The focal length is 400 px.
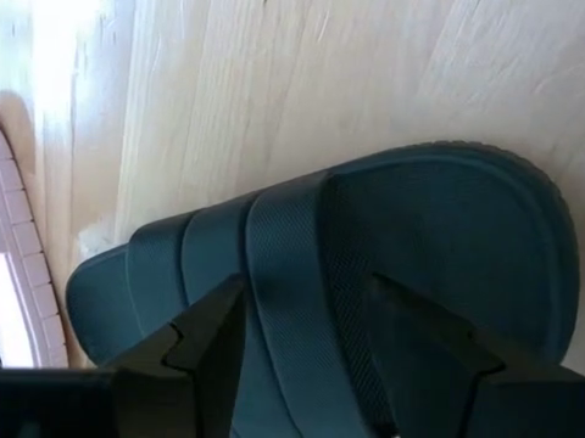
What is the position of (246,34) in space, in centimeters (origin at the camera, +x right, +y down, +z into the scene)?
(-1.9, -7.5, 16.0)

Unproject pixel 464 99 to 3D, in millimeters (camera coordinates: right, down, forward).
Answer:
(53, -37, 127)

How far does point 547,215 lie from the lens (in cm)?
10.1

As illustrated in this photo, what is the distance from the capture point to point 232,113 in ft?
0.56

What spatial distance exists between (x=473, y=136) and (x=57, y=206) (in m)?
0.26

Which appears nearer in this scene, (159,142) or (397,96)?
(397,96)

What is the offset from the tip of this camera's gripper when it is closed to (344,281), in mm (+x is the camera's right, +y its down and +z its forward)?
(14, -3, 2)

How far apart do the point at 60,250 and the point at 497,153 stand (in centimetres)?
28.2

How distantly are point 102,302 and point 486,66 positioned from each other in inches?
7.86

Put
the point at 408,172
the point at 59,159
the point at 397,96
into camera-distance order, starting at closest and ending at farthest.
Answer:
the point at 408,172, the point at 397,96, the point at 59,159

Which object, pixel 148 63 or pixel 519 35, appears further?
pixel 148 63

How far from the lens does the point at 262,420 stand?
0.430ft

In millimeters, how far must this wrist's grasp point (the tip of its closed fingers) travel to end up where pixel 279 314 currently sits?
12

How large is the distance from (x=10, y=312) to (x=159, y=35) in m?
0.24

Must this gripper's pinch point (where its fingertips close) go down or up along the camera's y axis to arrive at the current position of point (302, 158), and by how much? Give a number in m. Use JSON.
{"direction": "up", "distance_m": 0.044}

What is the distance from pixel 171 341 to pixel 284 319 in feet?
0.18

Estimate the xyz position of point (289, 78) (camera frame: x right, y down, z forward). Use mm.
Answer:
(-2, -55, 155)

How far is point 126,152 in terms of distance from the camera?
21.3 centimetres

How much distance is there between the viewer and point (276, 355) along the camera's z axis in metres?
0.12

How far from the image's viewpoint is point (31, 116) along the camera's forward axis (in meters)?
0.26

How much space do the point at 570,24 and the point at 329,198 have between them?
78 millimetres

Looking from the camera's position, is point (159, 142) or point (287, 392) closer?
point (287, 392)

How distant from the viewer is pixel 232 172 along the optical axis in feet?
0.59

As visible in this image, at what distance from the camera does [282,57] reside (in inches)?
6.08

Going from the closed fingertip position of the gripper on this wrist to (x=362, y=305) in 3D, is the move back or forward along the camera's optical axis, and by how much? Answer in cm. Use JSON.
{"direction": "back", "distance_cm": 2.2}

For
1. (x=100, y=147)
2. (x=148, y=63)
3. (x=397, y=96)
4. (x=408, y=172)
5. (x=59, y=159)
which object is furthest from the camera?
(x=59, y=159)

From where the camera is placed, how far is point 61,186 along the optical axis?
25.5 cm
